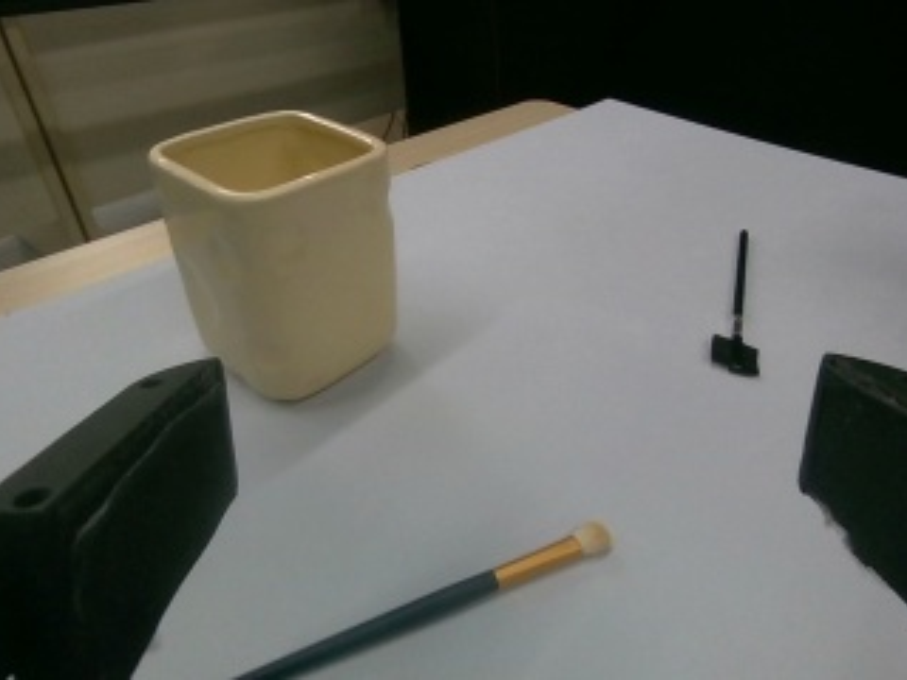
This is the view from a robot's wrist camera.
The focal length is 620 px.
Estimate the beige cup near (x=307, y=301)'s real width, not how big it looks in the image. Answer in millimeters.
98 millimeters
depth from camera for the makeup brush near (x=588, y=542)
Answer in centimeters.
23.2 centimeters
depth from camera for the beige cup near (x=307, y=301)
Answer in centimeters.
26.2 centimeters
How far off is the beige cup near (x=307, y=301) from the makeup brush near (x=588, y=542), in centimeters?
14.9 centimeters
